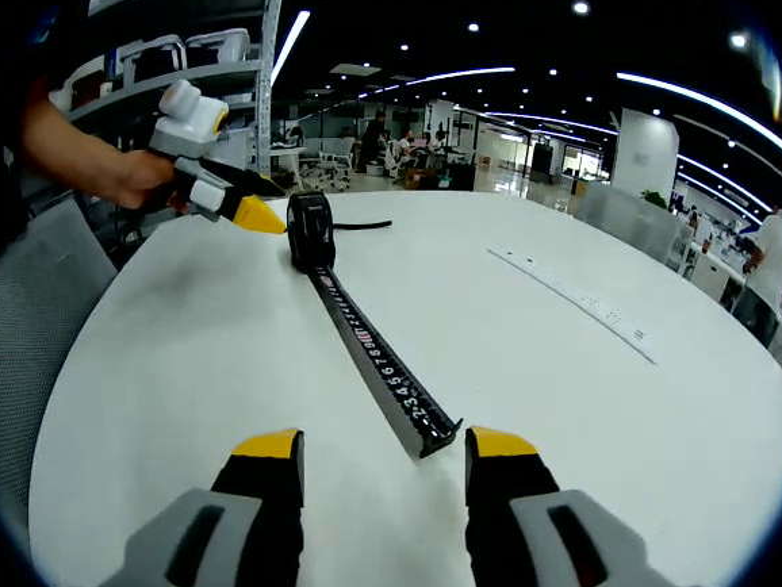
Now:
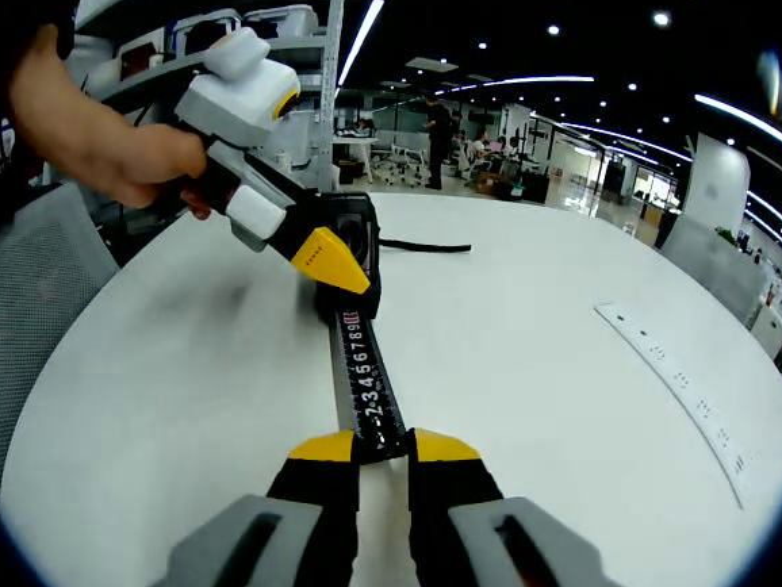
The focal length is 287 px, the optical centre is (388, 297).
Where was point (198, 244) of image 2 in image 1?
[183, 245]
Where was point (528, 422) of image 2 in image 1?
[434, 304]
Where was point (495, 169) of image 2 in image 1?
[422, 164]
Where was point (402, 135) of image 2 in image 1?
[329, 142]
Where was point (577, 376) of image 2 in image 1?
[469, 283]
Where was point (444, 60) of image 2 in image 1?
[367, 64]
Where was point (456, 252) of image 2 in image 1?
[381, 227]
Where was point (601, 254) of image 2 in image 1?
[504, 219]
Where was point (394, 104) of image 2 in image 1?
[319, 111]
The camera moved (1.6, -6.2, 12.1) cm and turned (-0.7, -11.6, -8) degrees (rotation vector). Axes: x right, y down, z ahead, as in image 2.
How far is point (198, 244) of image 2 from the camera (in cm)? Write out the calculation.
In image 1: (183, 245)
Lens distortion: too large to triangulate
Depth: about 32.4 cm
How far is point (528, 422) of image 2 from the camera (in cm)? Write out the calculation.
In image 1: (434, 304)
Lens distortion: too large to triangulate
Depth: about 14.6 cm
